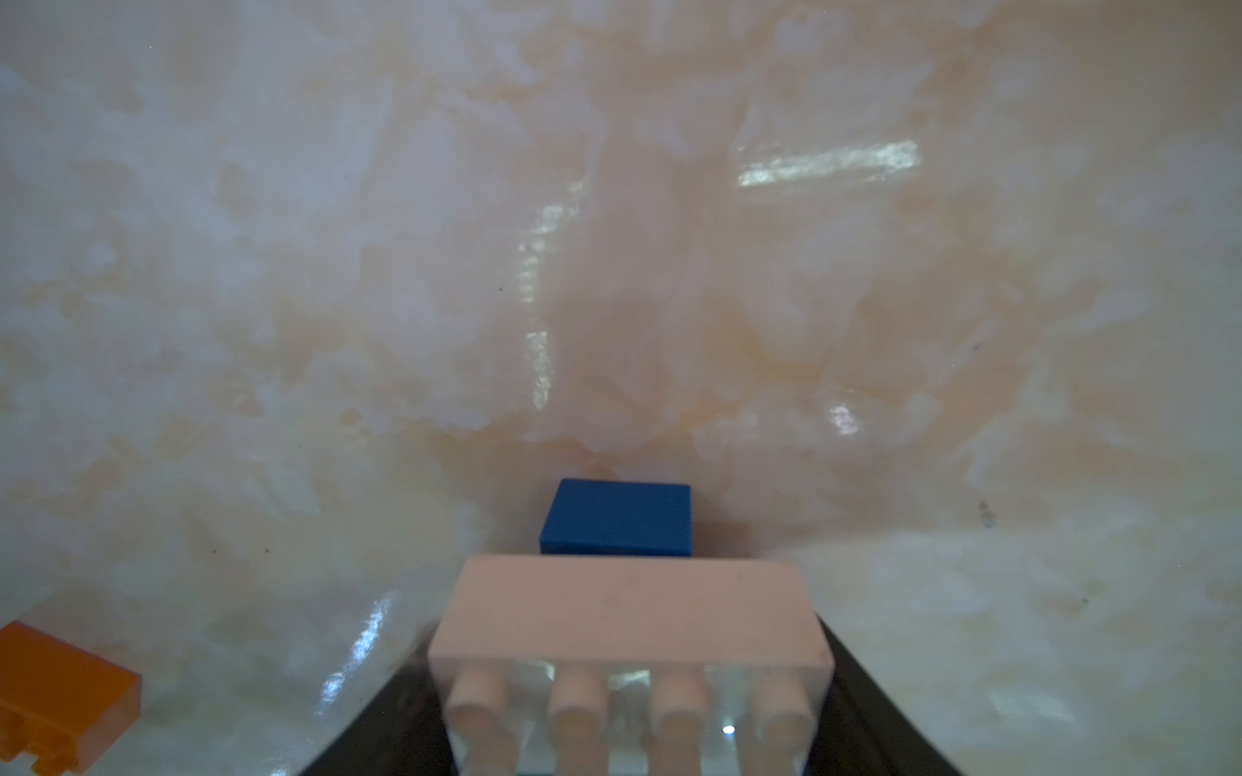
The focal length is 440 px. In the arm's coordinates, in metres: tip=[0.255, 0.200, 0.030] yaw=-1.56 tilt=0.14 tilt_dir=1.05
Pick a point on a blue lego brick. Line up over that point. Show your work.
Blue lego brick: at (605, 518)
Where the gripper would land: (631, 554)
Error right in the image ≈ -0.004 m
Error up in the image ≈ 0.021 m
Image right, in the arm's axes = (cos(yaw), sin(yaw)) = (cos(-1.56), sin(-1.56)) = (0.011, -1.000)
Image up, in the arm's axes = (-sin(yaw), cos(yaw)) = (1.000, 0.011)
Move = error right · image right + error up · image up = -0.004 · (0.011, -1.000) + 0.021 · (1.000, 0.011) = (0.021, 0.004) m
Target = tip + move = (0.255, 0.200) + (0.021, 0.004) = (0.276, 0.204) m
Length of the move = √(0.021² + 0.004²) = 0.021 m
Already lined up (within 0.02 m)? 0.021 ≥ 0.02, so no
